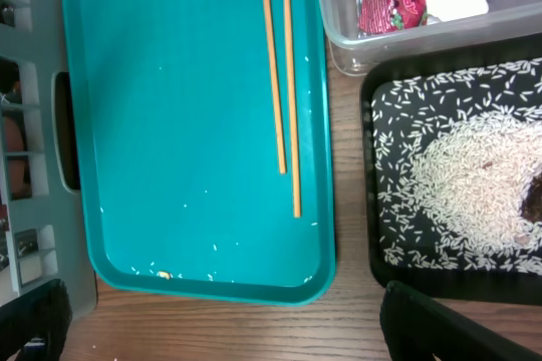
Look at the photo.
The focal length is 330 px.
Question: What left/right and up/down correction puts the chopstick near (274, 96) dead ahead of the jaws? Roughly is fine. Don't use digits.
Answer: Right: forty-seven millimetres, up: thirteen millimetres.

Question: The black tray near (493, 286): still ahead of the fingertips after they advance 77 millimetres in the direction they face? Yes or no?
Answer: Yes.

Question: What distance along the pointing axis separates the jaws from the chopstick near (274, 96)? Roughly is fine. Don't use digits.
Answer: Two hundred fifty millimetres.

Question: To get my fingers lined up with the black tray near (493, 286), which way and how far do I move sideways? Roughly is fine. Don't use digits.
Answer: Right: two hundred eighteen millimetres.

